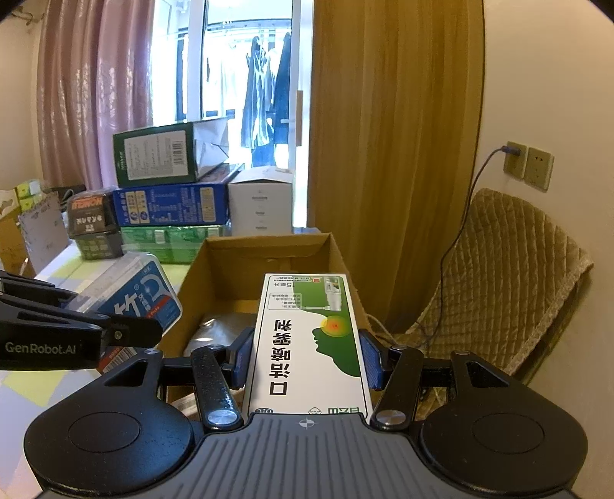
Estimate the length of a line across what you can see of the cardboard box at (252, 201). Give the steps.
True size: about 12.9 cm
Opposite edges: (229, 202), (292, 200)
Apparent size = sqrt((292 - 229)^2 + (202 - 200)^2) = 63 px
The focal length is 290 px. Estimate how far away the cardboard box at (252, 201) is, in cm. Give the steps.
Distance from the camera = focal length * true size / apparent size = 290 * 12.9 / 63 = 59.4 cm
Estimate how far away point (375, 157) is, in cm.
70.7
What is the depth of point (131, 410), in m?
0.051
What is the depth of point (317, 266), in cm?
49.3
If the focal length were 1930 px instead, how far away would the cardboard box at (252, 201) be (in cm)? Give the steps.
Distance from the camera = focal length * true size / apparent size = 1930 * 12.9 / 63 = 395.2 cm
